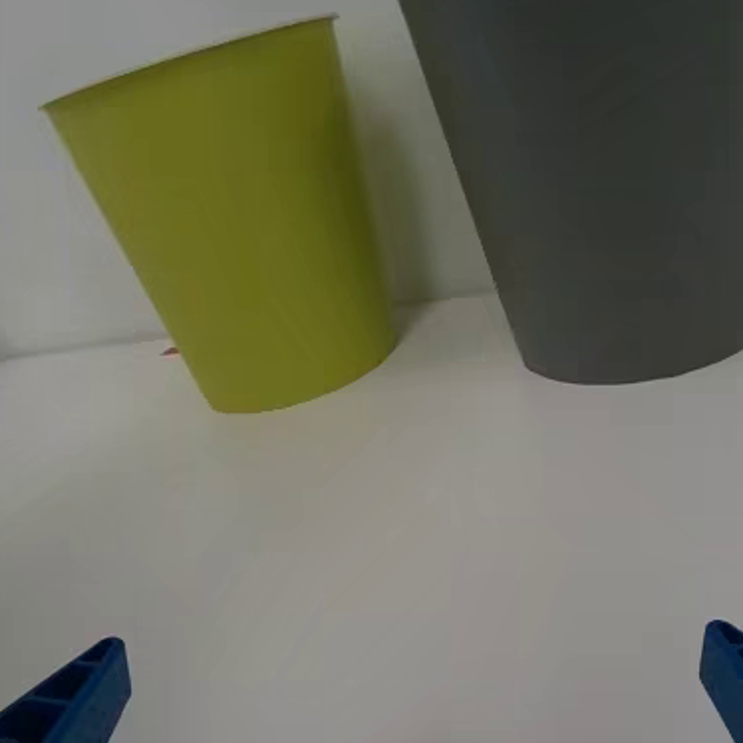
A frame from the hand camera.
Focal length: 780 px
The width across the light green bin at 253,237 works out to 17 centimeters.
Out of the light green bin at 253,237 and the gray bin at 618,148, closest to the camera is the gray bin.
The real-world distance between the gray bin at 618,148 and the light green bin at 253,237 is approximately 23 centimeters.
